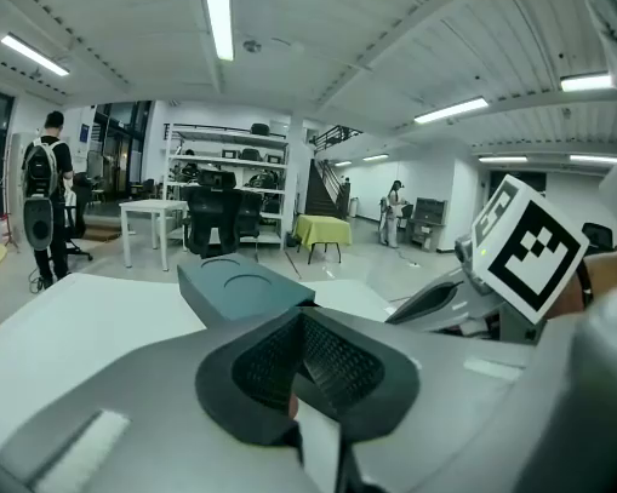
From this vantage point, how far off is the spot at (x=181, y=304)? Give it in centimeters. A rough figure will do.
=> 32
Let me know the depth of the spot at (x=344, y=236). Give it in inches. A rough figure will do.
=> 110
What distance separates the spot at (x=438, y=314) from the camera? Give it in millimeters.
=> 136
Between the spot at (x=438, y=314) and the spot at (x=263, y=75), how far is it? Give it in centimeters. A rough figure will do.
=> 356
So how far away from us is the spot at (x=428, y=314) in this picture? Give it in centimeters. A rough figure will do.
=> 15
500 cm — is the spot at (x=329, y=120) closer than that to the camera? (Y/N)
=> Y.
